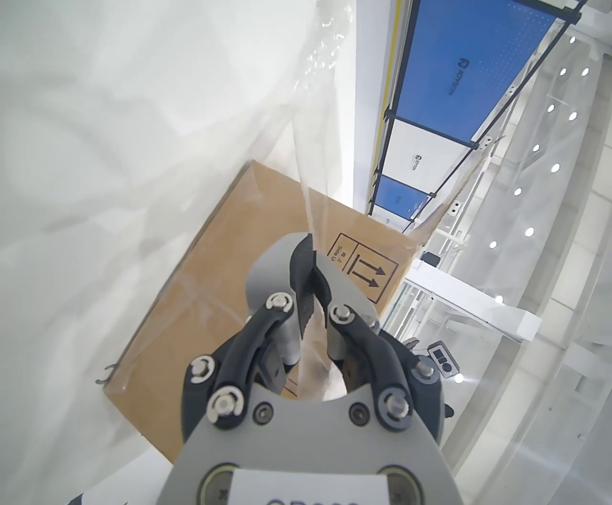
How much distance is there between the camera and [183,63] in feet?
0.386

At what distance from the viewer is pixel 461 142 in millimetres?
2541

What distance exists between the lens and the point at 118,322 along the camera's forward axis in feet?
0.534

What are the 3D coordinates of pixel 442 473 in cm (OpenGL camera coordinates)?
(3.0, -5.0, -4.8)

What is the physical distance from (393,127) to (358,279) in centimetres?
332.2

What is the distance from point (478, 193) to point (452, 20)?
5.140 m

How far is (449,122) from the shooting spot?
2.394 meters

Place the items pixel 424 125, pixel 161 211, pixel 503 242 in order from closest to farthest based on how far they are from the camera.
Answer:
pixel 161 211, pixel 424 125, pixel 503 242

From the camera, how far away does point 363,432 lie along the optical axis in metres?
0.056

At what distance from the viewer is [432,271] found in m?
5.252

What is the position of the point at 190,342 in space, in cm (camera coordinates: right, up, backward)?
(-9.5, -7.0, -17.4)

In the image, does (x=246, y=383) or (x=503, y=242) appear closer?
(x=246, y=383)

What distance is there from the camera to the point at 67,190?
0.102 m

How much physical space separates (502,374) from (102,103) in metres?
6.113

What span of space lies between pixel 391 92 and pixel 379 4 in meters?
1.207

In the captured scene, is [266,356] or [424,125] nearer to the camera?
[266,356]

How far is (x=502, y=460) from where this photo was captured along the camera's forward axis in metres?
3.774

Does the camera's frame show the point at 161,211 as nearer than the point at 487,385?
Yes

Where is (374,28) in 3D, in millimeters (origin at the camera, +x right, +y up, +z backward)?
(425, 1550, -1482)

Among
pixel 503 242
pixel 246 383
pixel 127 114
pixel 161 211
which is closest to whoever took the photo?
pixel 246 383

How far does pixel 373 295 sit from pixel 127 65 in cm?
18.5

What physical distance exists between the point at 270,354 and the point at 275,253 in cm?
4.5

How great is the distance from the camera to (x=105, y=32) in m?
0.084
